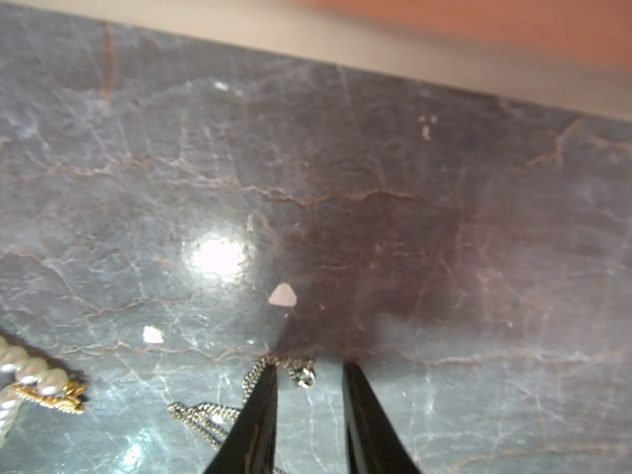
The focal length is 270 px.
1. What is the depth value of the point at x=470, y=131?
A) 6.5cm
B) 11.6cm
A
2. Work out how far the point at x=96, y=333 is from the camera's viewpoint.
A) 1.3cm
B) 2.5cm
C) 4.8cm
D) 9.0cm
D
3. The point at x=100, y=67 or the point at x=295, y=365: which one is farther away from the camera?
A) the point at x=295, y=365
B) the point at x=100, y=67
A
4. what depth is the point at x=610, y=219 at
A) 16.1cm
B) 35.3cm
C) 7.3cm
C
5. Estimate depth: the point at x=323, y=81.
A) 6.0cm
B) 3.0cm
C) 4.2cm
A
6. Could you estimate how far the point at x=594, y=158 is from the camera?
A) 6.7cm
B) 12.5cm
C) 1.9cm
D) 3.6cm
A
